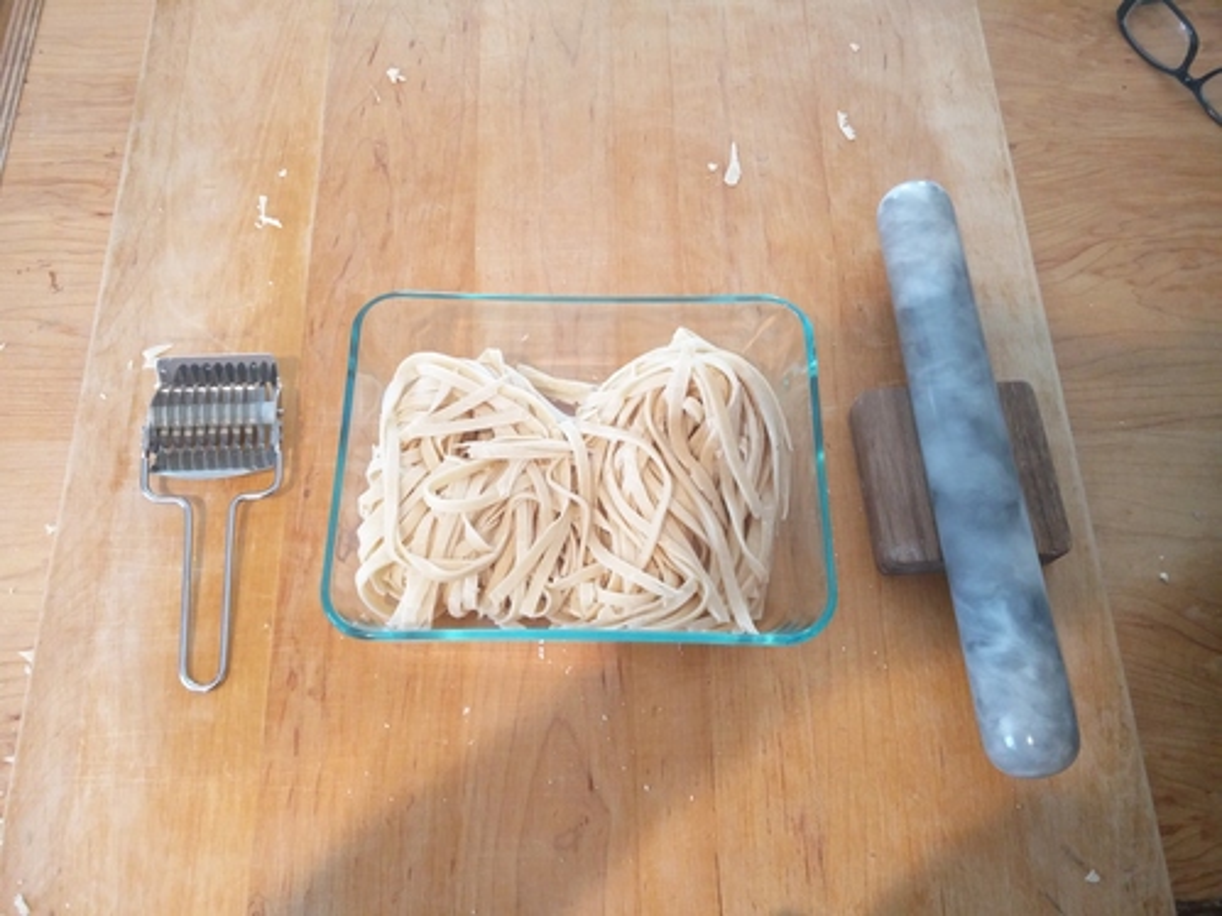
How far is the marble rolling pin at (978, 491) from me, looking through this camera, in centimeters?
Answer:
approx. 59.9 cm
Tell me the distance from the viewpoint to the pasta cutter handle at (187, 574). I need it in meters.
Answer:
approx. 0.631 m
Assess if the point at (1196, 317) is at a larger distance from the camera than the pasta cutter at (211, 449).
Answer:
yes
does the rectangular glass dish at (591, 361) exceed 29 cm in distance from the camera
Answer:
yes
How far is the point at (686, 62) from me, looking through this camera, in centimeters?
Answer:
approx. 77.9 cm
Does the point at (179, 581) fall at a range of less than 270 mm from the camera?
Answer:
no
